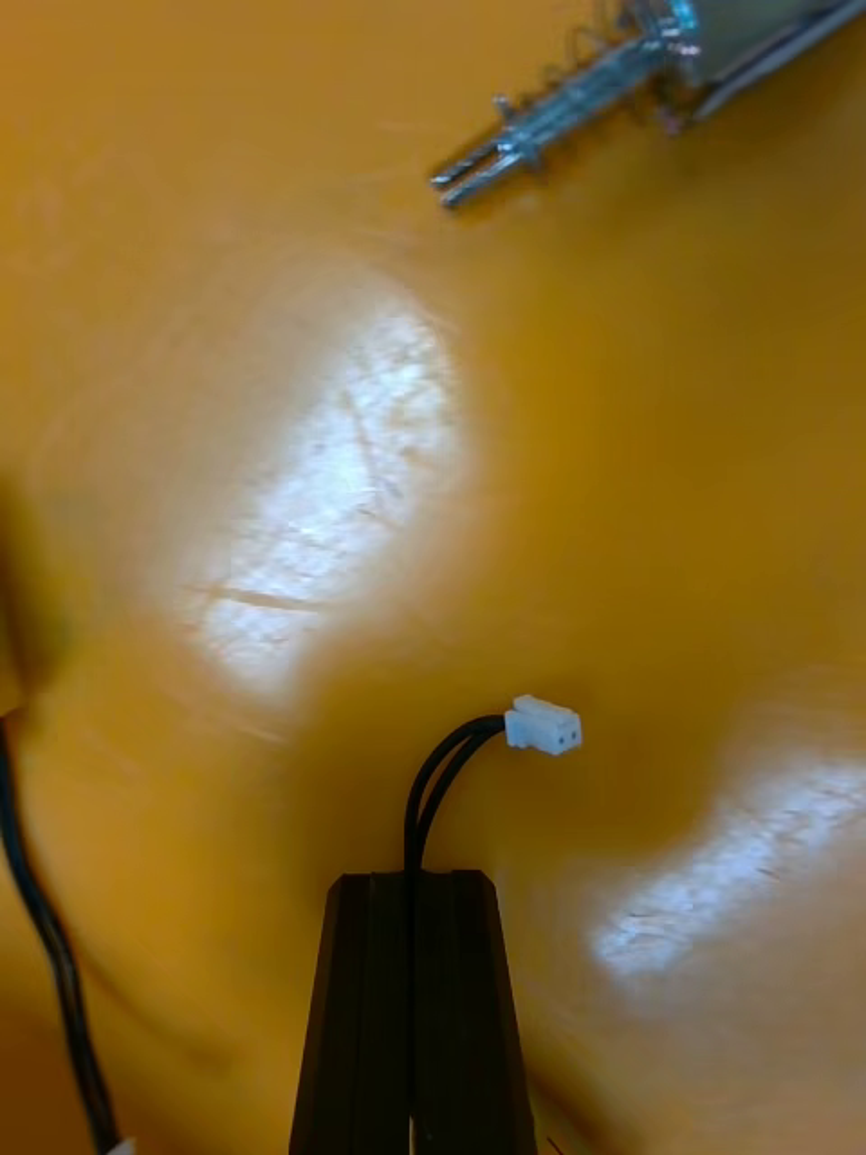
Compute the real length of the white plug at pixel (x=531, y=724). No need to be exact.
10mm
